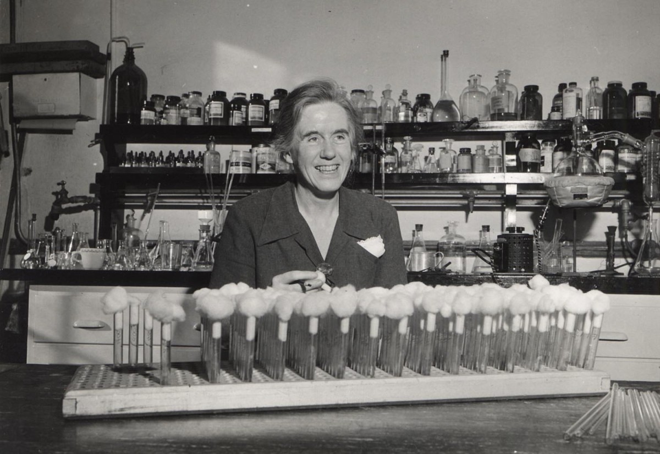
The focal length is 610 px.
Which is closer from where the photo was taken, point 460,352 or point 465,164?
point 460,352

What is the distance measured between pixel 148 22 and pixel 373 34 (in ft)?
4.16

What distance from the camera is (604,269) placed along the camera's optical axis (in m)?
3.09

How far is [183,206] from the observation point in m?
3.38

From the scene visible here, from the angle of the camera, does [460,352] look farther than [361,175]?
No

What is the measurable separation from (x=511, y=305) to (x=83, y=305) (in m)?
2.08

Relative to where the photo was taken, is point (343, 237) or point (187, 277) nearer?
point (343, 237)

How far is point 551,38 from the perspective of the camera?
10.6ft

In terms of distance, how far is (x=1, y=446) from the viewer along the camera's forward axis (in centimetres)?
84

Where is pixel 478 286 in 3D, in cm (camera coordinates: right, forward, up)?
(29, 119, -12)

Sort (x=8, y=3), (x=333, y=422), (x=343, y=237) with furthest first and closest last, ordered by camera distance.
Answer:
(x=8, y=3), (x=343, y=237), (x=333, y=422)

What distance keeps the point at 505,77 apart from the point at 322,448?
2.74 meters

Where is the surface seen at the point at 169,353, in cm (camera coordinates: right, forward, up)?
(-26, 98, -20)

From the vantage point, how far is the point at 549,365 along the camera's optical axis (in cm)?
117

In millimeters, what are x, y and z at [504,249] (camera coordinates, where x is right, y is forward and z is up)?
(756, 2660, -98)

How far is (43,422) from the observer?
933 millimetres

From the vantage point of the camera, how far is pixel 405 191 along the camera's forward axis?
3.21 m

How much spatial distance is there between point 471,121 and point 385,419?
2207 mm

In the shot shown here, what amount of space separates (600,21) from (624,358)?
179 cm

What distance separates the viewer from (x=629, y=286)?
247 cm

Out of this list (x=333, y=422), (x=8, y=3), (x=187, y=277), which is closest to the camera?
(x=333, y=422)

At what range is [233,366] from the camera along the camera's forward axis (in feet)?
3.68

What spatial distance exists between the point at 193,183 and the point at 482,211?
1.51 m
